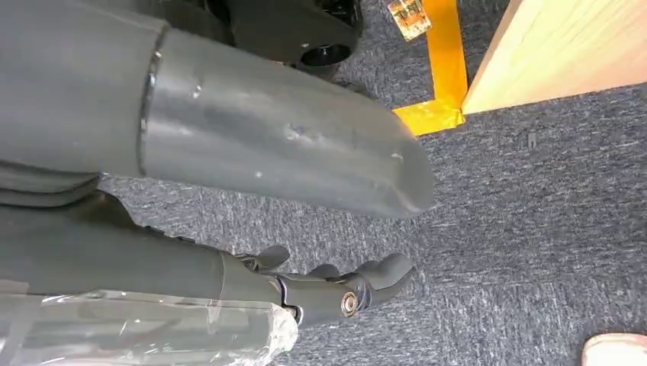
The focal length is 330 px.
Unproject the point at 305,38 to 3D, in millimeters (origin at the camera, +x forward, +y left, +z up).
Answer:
(267, 15, 119)

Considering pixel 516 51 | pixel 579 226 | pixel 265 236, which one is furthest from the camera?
pixel 265 236

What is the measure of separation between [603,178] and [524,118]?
0.160 meters

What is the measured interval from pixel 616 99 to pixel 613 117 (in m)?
0.031

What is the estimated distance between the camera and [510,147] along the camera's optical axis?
59.1 cm

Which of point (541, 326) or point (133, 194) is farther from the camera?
point (133, 194)

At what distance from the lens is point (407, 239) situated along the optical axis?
64.3 centimetres

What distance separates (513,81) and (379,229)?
1.145 feet

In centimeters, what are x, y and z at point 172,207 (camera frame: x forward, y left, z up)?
(79.5, 36.5, -5.2)

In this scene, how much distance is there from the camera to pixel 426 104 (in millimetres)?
631

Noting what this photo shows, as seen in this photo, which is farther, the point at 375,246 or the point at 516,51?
the point at 375,246

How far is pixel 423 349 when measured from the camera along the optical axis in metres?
0.634

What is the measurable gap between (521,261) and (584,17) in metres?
0.438

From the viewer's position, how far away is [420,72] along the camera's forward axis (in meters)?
0.633

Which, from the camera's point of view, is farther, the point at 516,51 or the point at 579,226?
the point at 579,226

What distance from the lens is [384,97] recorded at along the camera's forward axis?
653 mm

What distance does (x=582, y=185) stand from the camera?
1.837 ft

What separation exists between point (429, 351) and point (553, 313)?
229 millimetres

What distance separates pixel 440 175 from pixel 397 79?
0.672ft

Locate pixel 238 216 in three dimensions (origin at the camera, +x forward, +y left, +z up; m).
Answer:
(0.749, 0.194, -0.071)

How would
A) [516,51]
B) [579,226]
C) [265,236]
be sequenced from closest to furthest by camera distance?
1. [516,51]
2. [579,226]
3. [265,236]

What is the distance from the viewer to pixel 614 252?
549 millimetres

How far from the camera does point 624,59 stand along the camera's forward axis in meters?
0.404
